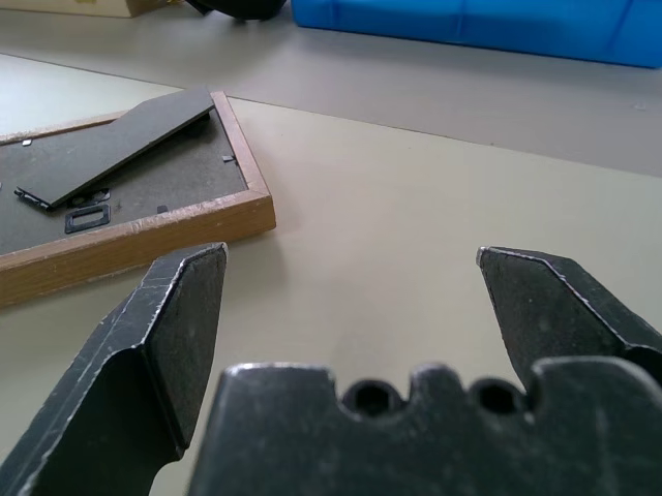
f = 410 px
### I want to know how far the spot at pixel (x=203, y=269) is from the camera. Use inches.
Somewhere near 3.3 inches.

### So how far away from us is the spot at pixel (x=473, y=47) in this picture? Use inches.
Roughly 13.7 inches.

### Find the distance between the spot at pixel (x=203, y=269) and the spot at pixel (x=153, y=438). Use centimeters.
Straight line: 3.2 centimeters.

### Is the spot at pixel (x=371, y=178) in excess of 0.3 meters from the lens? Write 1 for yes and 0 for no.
0

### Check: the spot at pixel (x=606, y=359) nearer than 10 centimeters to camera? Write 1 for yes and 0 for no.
1

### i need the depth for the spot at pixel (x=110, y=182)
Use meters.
It's about 0.212 meters away.

